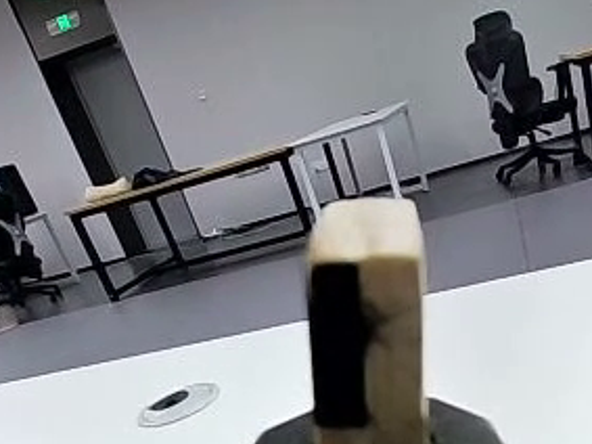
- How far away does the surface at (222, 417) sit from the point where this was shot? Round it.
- 38 centimeters
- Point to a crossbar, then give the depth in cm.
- (369, 302), 6 centimeters
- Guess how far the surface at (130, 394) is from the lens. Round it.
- 46 centimeters
